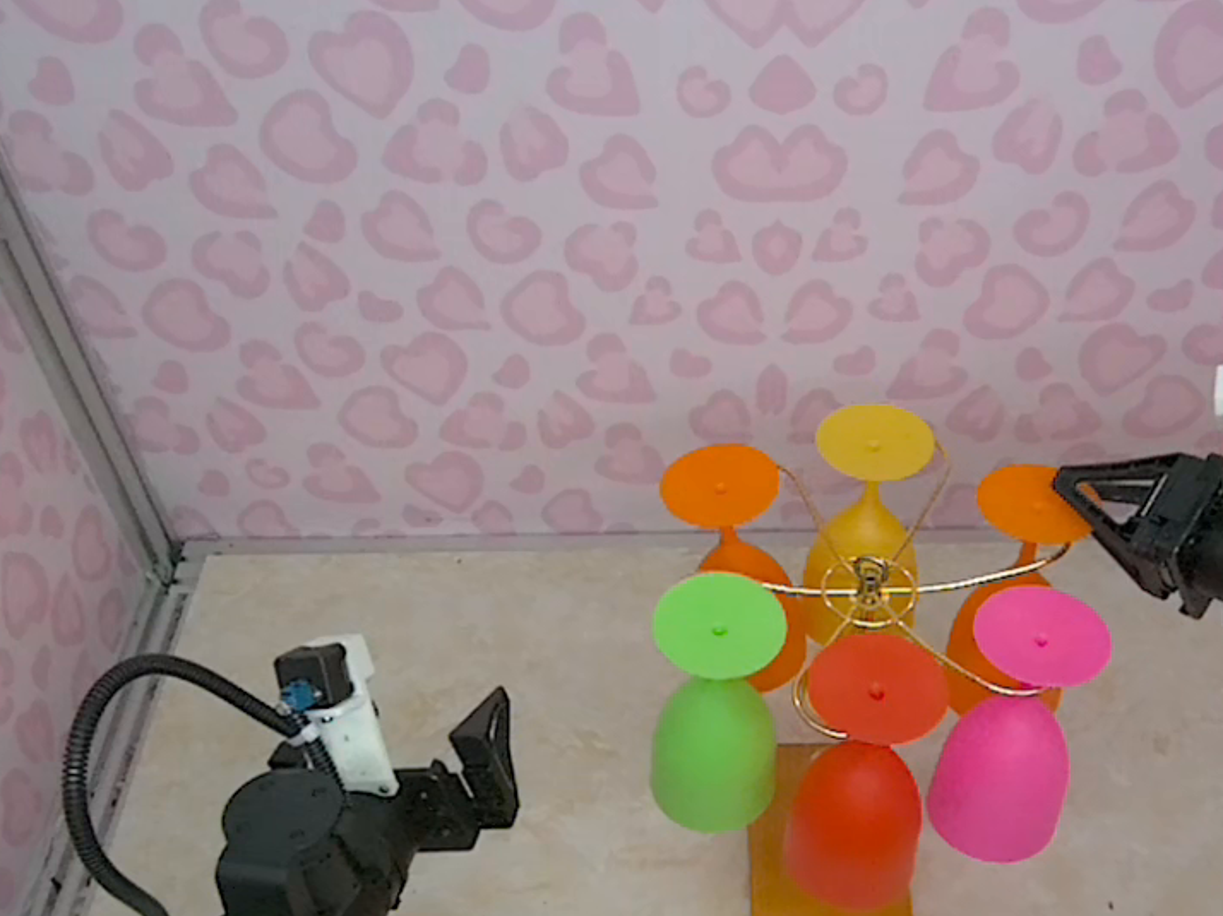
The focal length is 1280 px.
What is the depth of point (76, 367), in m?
1.080
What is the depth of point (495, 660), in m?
1.140
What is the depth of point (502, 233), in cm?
101.9
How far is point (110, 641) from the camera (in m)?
1.193
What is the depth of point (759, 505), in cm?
78.8
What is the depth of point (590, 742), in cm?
108.2
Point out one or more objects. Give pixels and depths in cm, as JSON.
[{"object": "red wine glass", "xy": [857, 802], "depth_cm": 74.0}, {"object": "yellow wine glass", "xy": [862, 577], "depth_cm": 75.5}, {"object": "green wine glass", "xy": [715, 723], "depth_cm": 77.1}]
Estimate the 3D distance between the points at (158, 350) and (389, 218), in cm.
24.8
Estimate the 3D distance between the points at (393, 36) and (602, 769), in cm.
57.4
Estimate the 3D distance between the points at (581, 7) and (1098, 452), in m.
0.606
